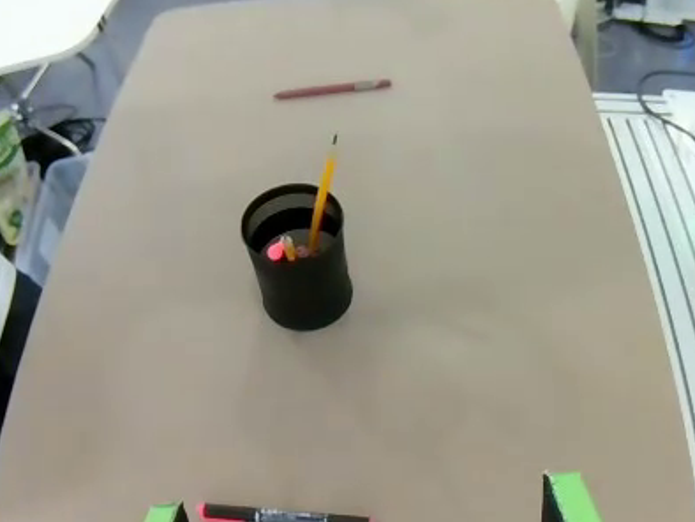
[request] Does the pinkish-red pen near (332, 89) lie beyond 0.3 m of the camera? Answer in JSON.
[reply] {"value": true}
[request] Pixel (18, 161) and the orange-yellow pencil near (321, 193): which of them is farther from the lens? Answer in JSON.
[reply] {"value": "pixel (18, 161)"}
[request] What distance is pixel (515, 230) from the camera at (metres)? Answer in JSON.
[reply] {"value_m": 0.610}
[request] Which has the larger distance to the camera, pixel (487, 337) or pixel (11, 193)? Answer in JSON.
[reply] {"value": "pixel (11, 193)"}
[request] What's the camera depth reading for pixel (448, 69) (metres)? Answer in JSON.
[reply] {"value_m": 0.775}
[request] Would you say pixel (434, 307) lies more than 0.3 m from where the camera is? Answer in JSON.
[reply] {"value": true}
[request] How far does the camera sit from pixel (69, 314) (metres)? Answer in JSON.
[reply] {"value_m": 0.592}
